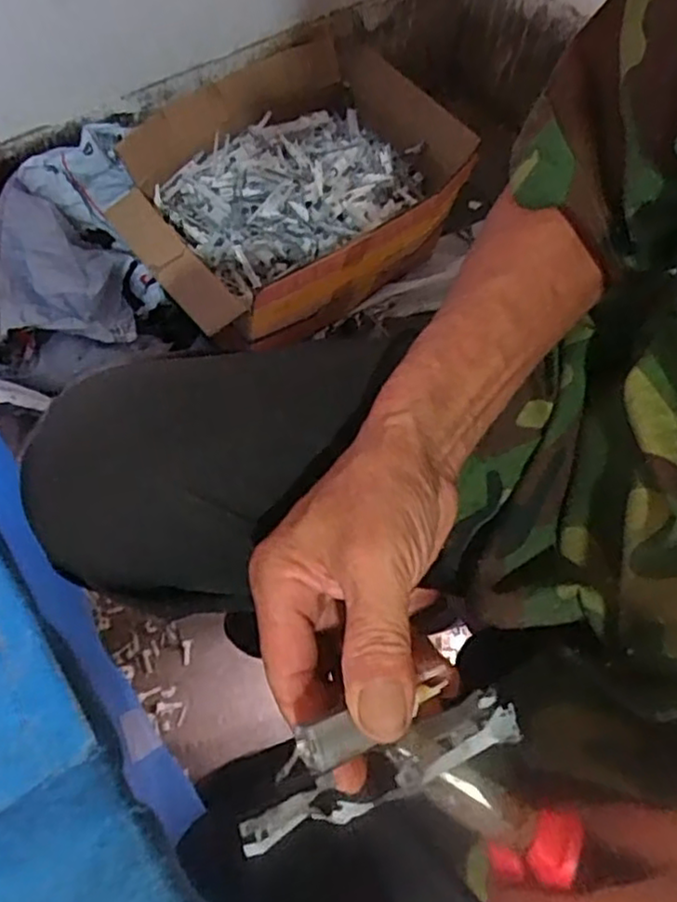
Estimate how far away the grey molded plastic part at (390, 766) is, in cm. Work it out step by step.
Edge pixels: (240, 823), (506, 799)
Physical size ≈ 9.7 cm
Size in pixels = √((506 − 240)² + (823 − 799)²) = 267 px
Focal length ≈ 660 px
Distance = focal length × physical size ÷ size in pixels = 660 × 9.7 ÷ 267 = 24.0 cm
